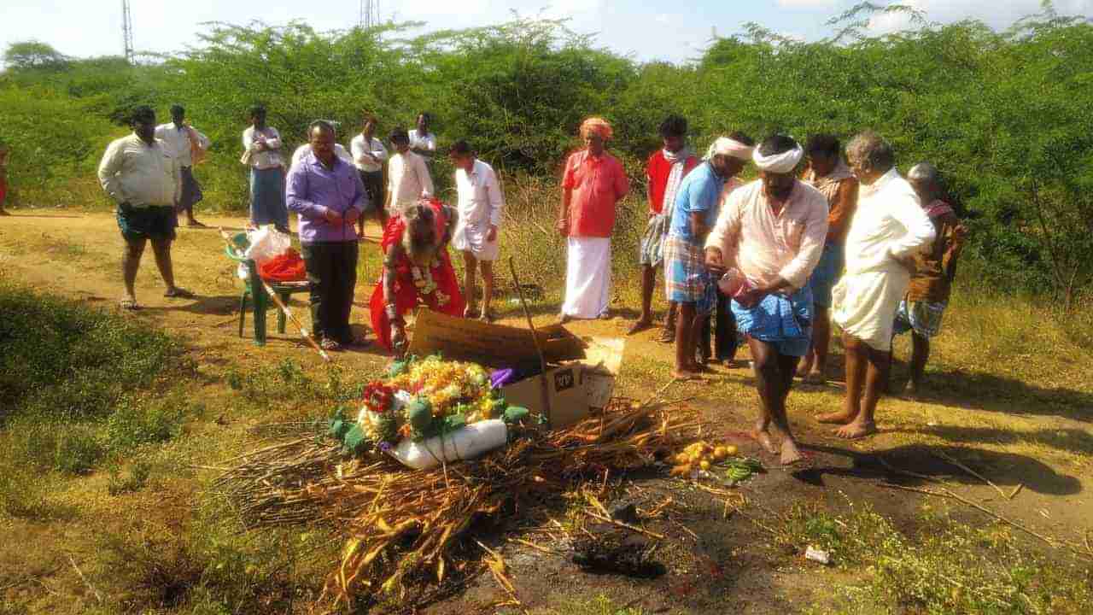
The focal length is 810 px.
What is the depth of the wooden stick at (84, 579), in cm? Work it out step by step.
Edges: (68, 557), (102, 604)
Actual size ≈ 25.6 cm
Size in the image = √((102 − 68)² + (604 − 557)²) = 58 px
Depth = focal length × actual size ÷ size in the image = 810 × 25.6 ÷ 58 = 357.5 cm
